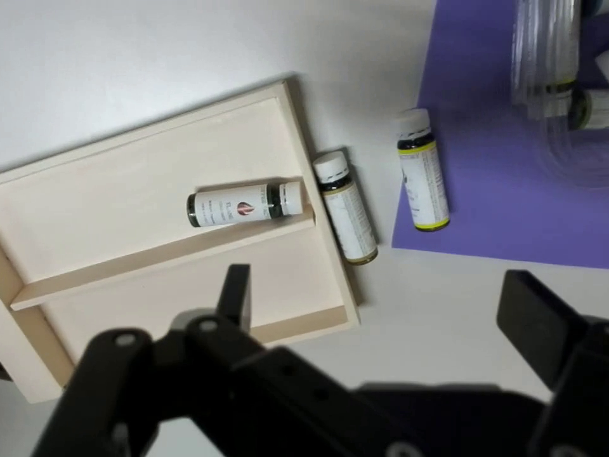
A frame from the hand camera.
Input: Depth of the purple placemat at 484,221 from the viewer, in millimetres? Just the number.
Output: 333
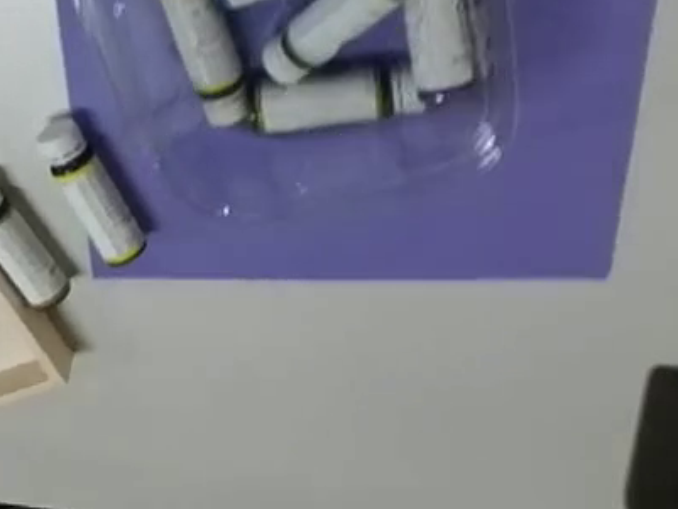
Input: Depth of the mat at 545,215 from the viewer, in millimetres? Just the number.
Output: 636
